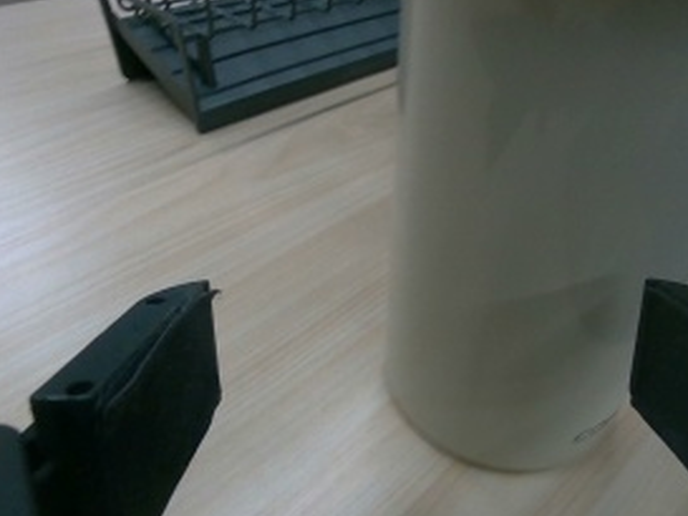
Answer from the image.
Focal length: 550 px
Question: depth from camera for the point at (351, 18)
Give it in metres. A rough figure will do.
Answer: 0.39

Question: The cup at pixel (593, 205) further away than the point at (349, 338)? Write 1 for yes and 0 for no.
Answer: 0

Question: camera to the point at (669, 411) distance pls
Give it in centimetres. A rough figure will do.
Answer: 8

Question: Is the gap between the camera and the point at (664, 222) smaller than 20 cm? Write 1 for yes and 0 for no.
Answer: 1

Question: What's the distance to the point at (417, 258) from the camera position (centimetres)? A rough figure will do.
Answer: 13

